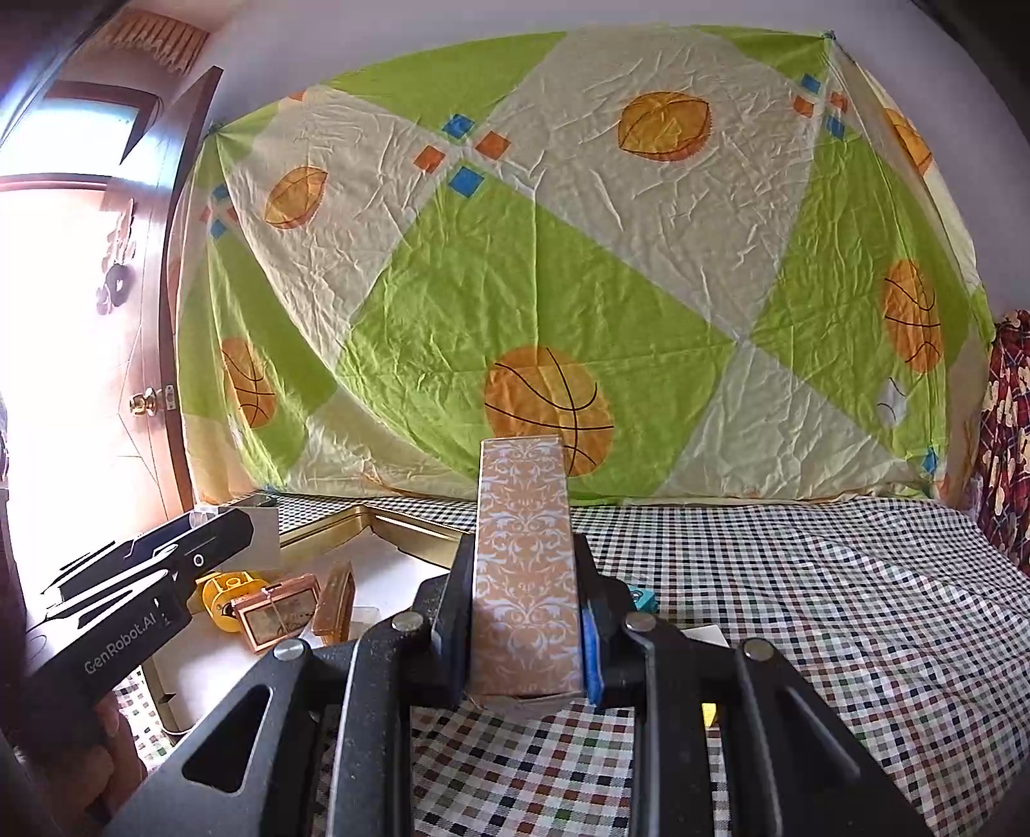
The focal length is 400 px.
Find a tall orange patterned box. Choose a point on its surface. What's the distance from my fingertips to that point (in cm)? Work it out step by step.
Where the fingertips would meet: pixel (522, 552), depth ~ 12.9 cm
Tall orange patterned box: pixel (527, 652), depth ~ 7.7 cm
Forward = object depth - fingertip depth = 7.7 - 12.9 = -5.2 cm
Right of the fingertips ~ 0.1 cm
Down from the fingertips ~ 0.9 cm
Total distance = sqrt(forward**2 + right**2 + down**2) = sqrt((-5.2)**2 + 0.1**2 + 0.9**2) = 5.3 cm
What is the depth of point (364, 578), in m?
0.338
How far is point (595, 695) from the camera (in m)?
0.066
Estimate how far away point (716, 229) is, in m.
0.379
